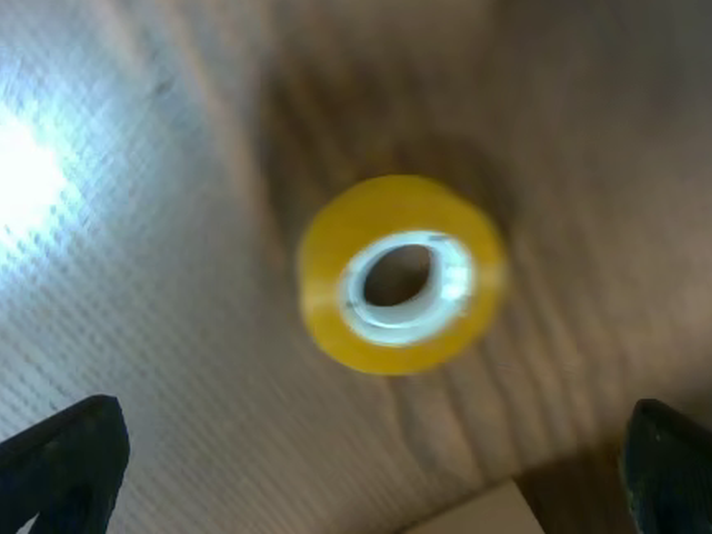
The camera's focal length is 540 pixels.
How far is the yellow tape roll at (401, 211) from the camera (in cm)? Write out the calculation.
True size ≈ 5.7 cm
Edge pixels: (299, 275), (505, 275)
Apparent size = 505 − 299 = 206 px
Distance from the camera = focal length × true size / apparent size = 540 × 5.7 / 206 = 14.9 cm
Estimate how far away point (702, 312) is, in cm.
19.0
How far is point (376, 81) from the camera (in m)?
0.139
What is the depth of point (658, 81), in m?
0.154
